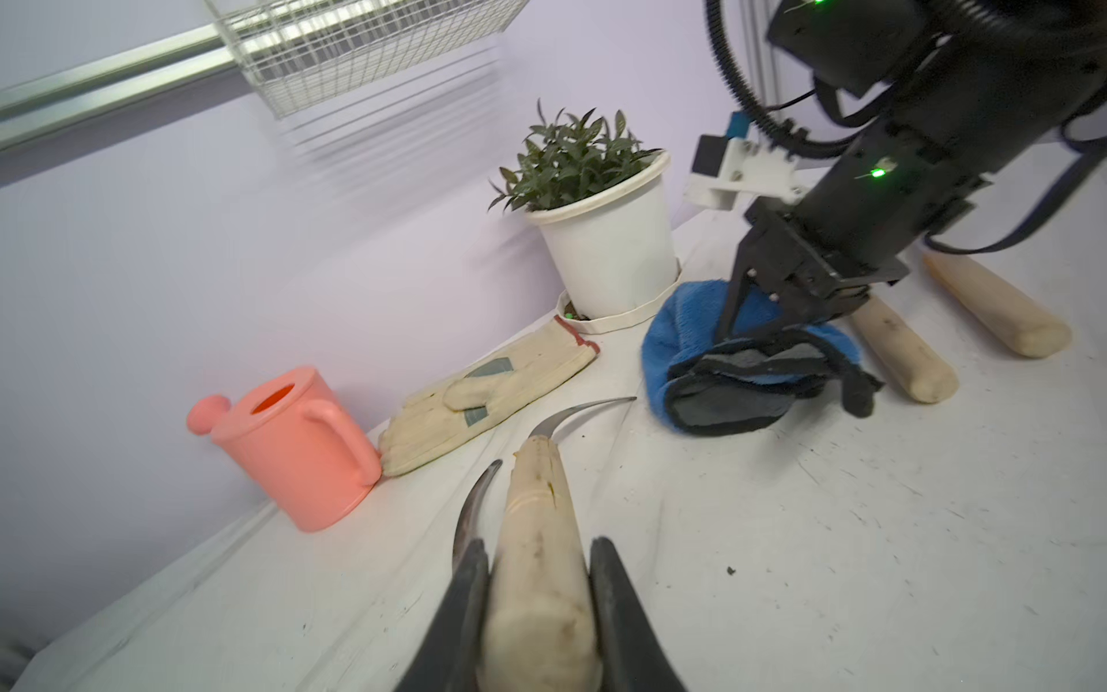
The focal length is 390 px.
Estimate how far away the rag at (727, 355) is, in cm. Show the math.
True size ≈ 14.3 cm
Edges: (643, 366), (851, 340)
Size in pixels = √((851 - 643)² + (366 - 340)²) = 210 px
Depth = focal length · true size / size in pixels = 390 · 14.3 / 210 = 26.6 cm
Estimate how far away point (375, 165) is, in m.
0.454
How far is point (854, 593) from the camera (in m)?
0.174
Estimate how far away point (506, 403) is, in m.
0.388
